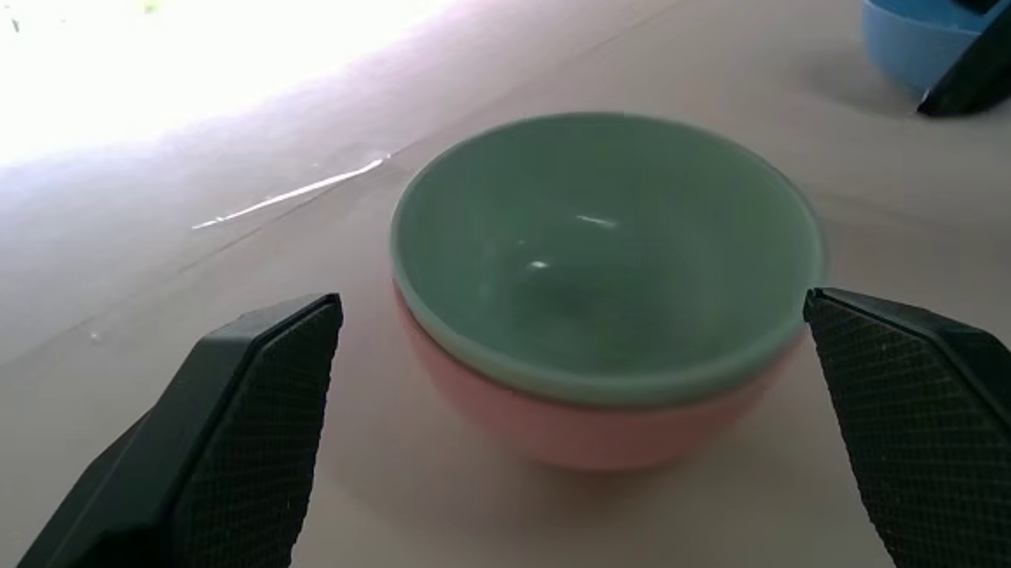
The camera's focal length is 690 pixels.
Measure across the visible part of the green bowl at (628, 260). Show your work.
Physical size ≈ 11.8 cm
Edge pixels: (393, 260), (823, 260)
Apparent size = 823 − 393 = 430 px
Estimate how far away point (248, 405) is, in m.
0.070
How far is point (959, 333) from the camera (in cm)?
7.5
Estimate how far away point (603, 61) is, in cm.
52.0
